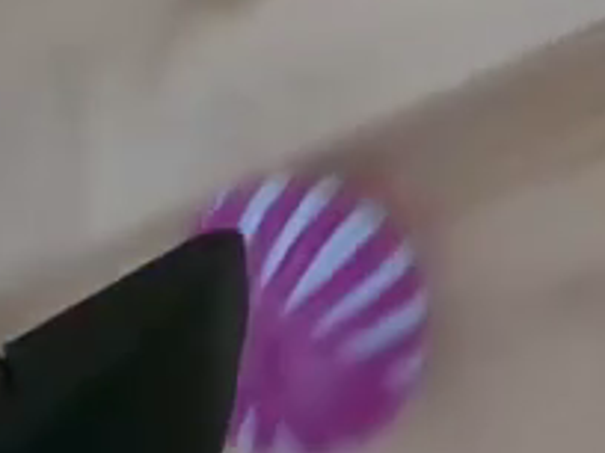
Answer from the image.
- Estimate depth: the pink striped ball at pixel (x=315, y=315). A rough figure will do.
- 18 centimeters
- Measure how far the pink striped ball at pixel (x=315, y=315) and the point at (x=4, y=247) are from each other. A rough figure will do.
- 9 centimeters
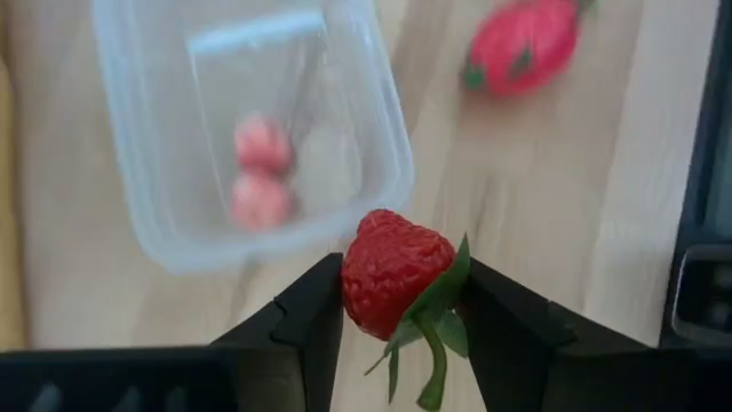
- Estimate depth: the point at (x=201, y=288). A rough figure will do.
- 20 centimeters
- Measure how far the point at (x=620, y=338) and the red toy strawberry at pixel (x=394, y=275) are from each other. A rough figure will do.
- 5 centimeters
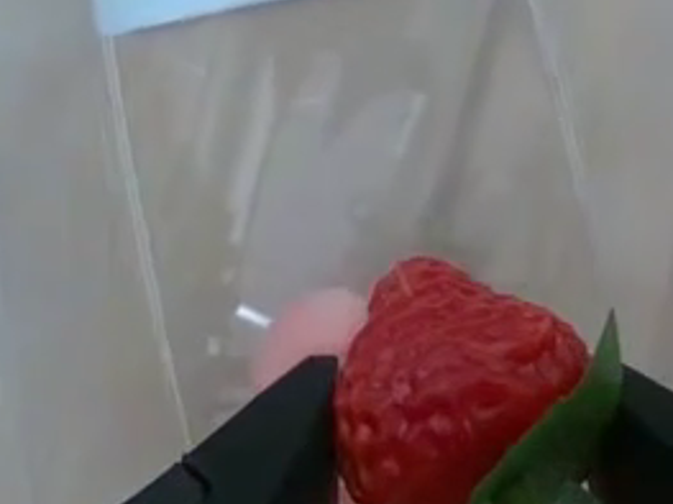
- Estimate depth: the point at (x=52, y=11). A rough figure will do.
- 16 centimeters
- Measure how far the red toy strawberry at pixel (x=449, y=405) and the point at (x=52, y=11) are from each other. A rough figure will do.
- 12 centimeters
